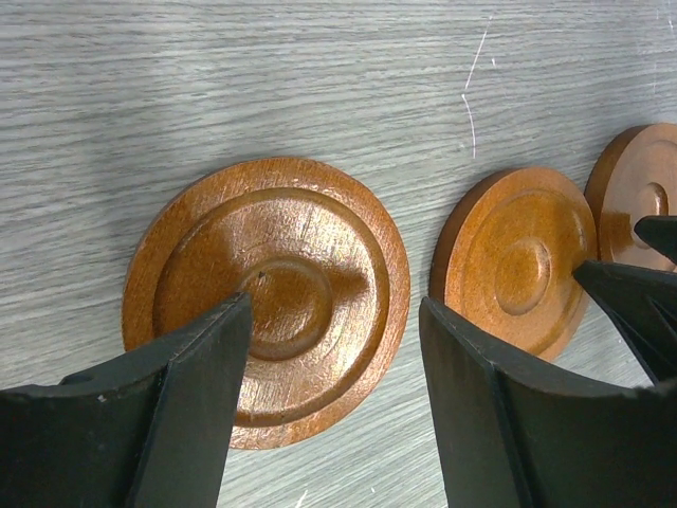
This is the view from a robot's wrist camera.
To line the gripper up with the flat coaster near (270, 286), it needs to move one inch left.
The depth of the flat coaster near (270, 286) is six inches.
